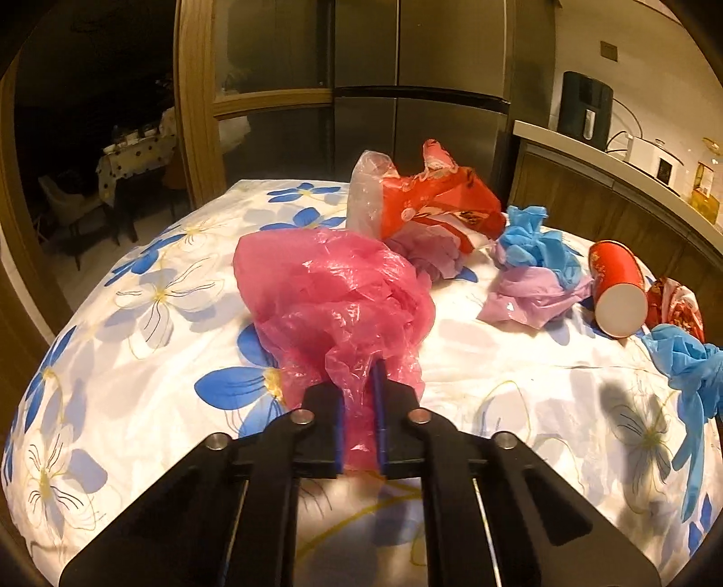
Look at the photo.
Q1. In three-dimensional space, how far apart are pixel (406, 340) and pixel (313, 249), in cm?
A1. Pixel (313, 249) lies at a distance from pixel (406, 340) of about 5.5 cm.

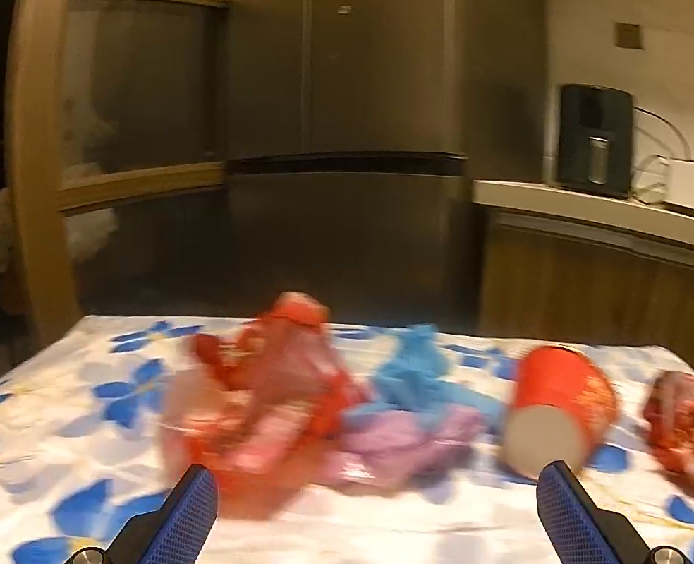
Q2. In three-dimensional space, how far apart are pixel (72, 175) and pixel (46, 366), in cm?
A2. Pixel (46, 366) lies at a distance from pixel (72, 175) of about 80.1 cm.

